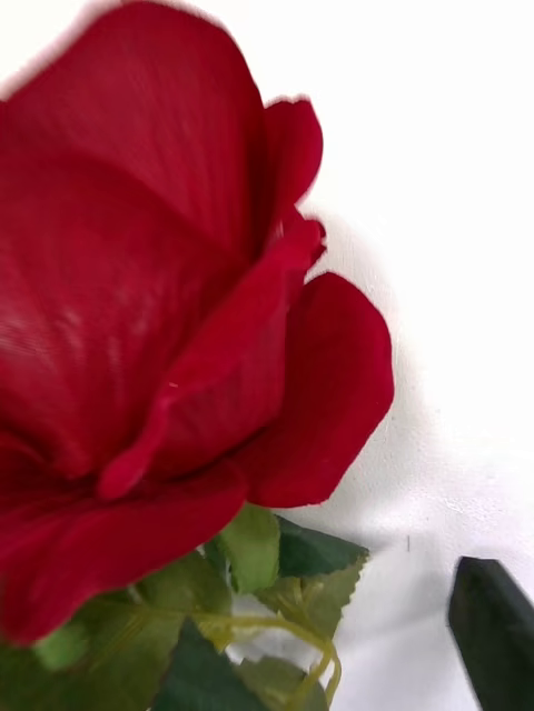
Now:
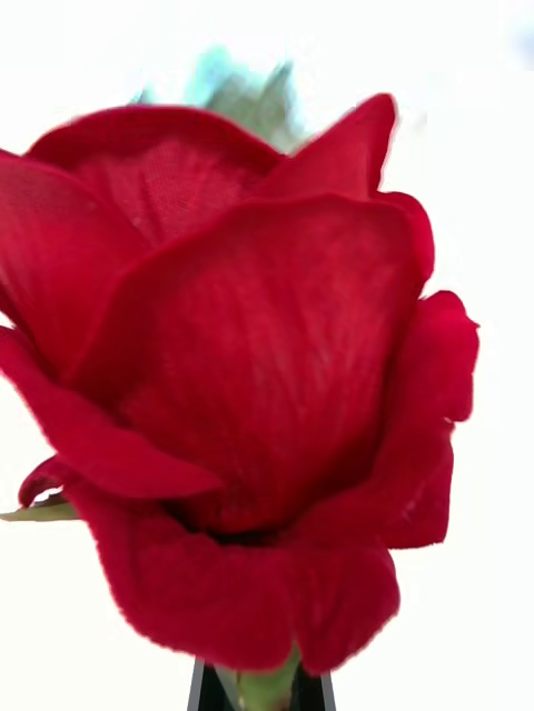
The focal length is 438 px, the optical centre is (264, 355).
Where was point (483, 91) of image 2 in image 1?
out of view
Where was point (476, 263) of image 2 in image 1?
out of view
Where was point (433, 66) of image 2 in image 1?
out of view
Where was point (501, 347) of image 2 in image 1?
out of view
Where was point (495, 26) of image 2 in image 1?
out of view
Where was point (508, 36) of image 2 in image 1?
out of view
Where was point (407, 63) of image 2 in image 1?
out of view
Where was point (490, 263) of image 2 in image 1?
out of view
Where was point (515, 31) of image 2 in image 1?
out of view
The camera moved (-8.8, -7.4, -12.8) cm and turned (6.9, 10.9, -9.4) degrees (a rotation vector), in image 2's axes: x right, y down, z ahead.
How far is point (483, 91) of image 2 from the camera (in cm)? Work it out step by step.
Match in image 1: out of view, so can't triangulate
Depth ≈ 27.3 cm
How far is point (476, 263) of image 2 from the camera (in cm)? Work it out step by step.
Match in image 1: out of view, so can't triangulate
Depth ≈ 26.0 cm
